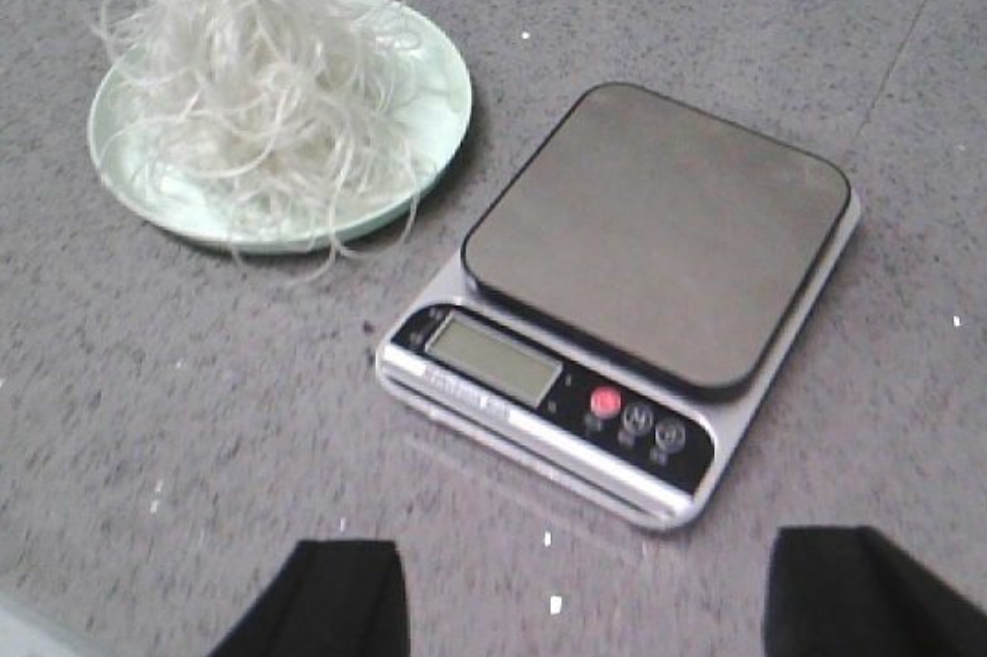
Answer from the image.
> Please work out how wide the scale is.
14.0 cm
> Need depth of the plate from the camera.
46.7 cm
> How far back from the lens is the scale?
36.4 cm
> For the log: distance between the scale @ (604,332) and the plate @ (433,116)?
17.5 cm
